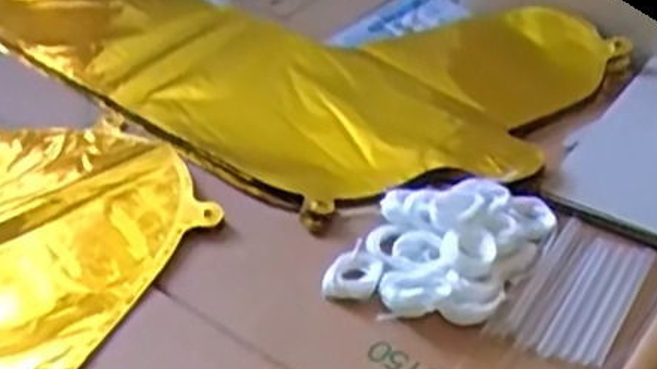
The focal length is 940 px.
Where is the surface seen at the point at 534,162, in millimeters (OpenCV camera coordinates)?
(109, -11, 509)

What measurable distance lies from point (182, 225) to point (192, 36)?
206mm

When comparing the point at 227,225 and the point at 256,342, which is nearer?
the point at 256,342

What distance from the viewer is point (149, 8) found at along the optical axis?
685 millimetres

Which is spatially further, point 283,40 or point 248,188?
point 283,40

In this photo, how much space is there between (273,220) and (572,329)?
0.16m

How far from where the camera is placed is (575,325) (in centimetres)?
43.3

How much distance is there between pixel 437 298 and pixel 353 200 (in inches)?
3.48

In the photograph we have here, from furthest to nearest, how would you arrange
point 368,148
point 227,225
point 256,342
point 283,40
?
point 283,40 > point 368,148 > point 227,225 > point 256,342

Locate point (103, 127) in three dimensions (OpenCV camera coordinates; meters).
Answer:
(-0.132, -0.034, 0.547)

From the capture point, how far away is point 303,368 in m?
0.41

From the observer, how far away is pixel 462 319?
43.3 centimetres

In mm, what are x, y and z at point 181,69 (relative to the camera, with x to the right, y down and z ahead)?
(-96, -75, 609)

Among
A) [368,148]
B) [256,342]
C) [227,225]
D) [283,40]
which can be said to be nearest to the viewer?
[256,342]

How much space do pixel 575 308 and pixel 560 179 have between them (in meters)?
0.10

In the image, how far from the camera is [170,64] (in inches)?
24.14

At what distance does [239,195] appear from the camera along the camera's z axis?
500mm

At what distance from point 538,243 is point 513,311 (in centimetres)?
4.9

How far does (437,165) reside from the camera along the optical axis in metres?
0.52

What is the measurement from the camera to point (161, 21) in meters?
0.66

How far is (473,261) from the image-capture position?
44.6 cm

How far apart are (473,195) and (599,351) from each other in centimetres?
9.7

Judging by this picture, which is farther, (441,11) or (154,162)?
(441,11)
